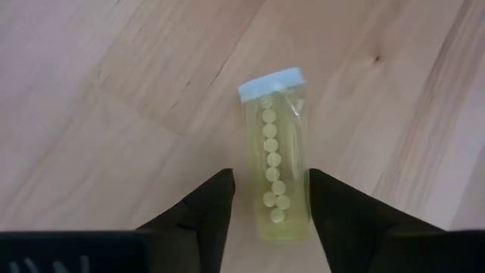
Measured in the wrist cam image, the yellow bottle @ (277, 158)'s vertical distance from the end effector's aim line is 1 centimeter up.
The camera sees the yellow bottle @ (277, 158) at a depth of 11 centimeters.
